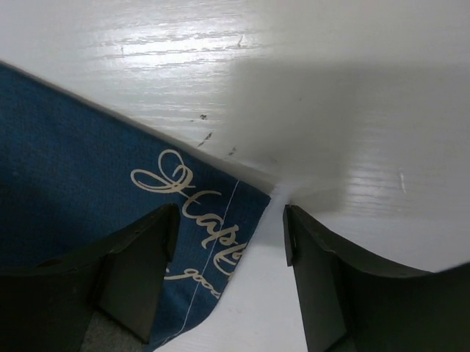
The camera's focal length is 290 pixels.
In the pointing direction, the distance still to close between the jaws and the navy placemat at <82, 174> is 1 inch.
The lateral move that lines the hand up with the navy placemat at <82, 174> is 3 inches to the left.
